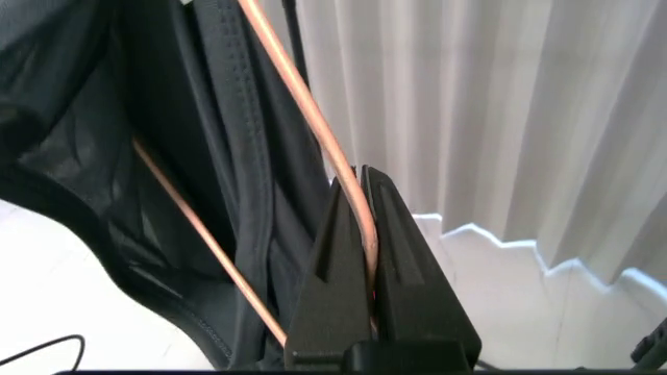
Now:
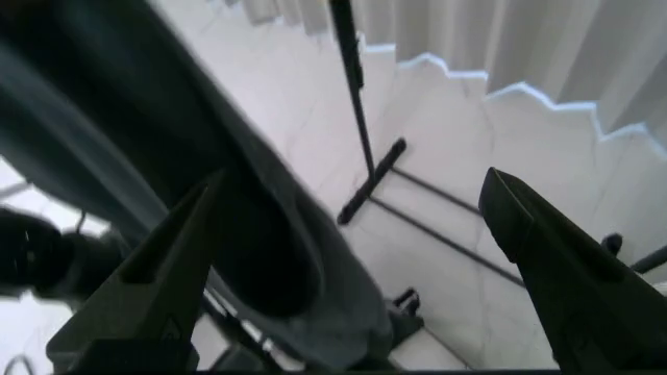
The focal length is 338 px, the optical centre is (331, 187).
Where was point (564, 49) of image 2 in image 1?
[499, 198]
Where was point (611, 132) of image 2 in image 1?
[554, 267]
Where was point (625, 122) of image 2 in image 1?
[563, 258]
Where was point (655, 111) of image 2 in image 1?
[582, 249]
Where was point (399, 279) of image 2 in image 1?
out of view
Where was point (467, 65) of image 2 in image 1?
[423, 207]
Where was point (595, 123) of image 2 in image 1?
[539, 259]
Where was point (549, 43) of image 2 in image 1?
[487, 193]
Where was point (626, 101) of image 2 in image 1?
[558, 241]
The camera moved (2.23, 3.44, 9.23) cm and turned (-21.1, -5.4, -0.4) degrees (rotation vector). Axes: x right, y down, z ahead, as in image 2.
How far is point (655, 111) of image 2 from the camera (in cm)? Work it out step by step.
In image 1: (582, 249)
Lens distortion: small
Without the rotation = (582, 249) rotated by (21.1, 5.4, 0.4) degrees = (635, 125)
Disparity in x = 635 - 655 = -20 px
Pixels from centre = 635 - 331 = 304 px
Depth = (focal length * move right - pixels from centre * move ahead) / disparity = (338 * 2.23 - 304 * 9.23) / (-20) = (753.74 - 2805.92) / (-20) = -2052.18 / (-20) = 102.6 cm
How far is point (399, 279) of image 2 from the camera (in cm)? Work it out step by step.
In image 1: out of view, so can't triangulate
Depth: about 103.3 cm
